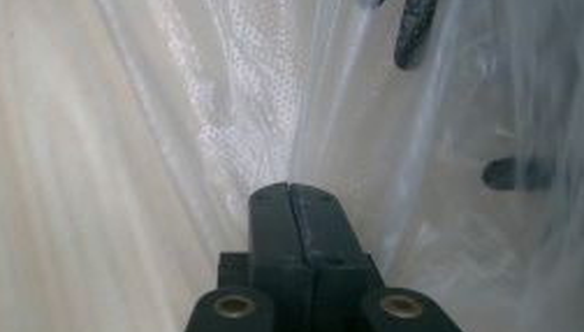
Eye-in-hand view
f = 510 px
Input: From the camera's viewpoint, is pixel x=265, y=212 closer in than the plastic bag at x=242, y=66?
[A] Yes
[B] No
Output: A
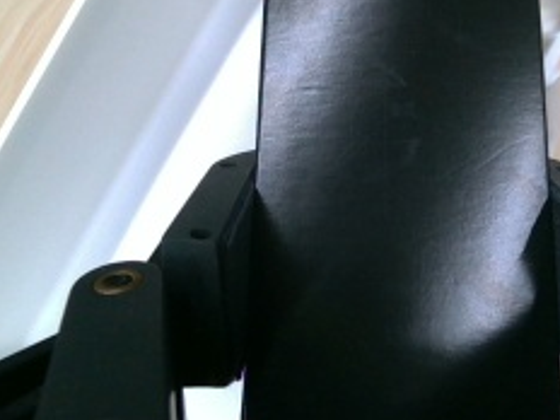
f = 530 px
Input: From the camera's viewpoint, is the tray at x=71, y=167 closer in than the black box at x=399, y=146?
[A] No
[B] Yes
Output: A
